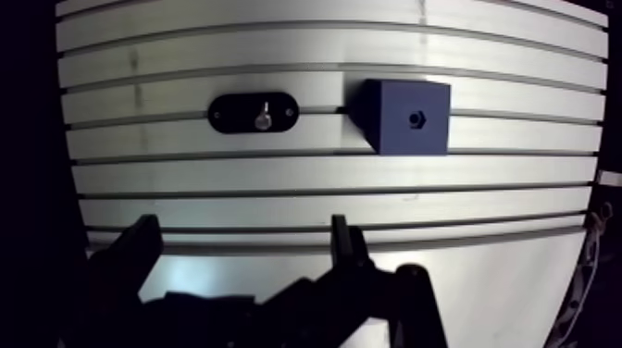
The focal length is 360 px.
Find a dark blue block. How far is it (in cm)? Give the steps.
Position in the image: (398, 109)
Edges: (398, 155), (399, 81)
Apparent span = sqrt((399 - 398)^2 + (155 - 81)^2) = 74 px
True span: about 7.4 cm
Depth = focal length * true span / apparent span = 360 * 7.4 / 74 = 36.0 cm
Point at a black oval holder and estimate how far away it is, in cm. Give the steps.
Position in the image: (234, 110)
Edges: (207, 114), (299, 111)
Apparent span = sqrt((299 - 207)^2 + (114 - 111)^2) = 92 px
True span: about 10.5 cm
Depth = focal length * true span / apparent span = 360 * 10.5 / 92 = 41.1 cm
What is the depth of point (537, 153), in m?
0.43
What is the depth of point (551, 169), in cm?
43.3
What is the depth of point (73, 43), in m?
0.36
